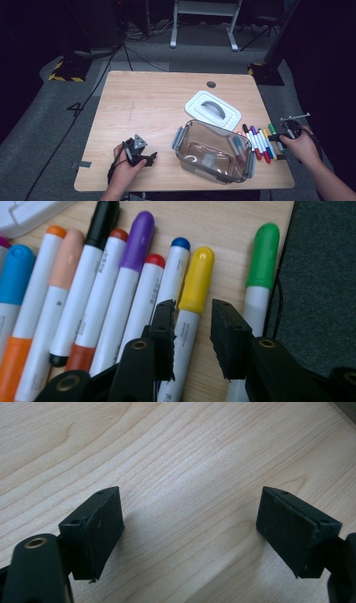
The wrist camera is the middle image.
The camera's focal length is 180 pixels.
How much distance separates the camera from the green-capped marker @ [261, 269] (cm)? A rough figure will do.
Roughly 12 cm from the viewpoint.
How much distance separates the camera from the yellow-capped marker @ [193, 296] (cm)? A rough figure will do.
Roughly 12 cm from the viewpoint.
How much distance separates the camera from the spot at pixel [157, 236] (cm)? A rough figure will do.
Roughly 15 cm from the viewpoint.
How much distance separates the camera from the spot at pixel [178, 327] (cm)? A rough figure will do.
Roughly 12 cm from the viewpoint.
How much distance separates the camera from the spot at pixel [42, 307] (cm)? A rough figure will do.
Roughly 14 cm from the viewpoint.
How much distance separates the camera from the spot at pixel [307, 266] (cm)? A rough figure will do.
Roughly 76 cm from the viewpoint.
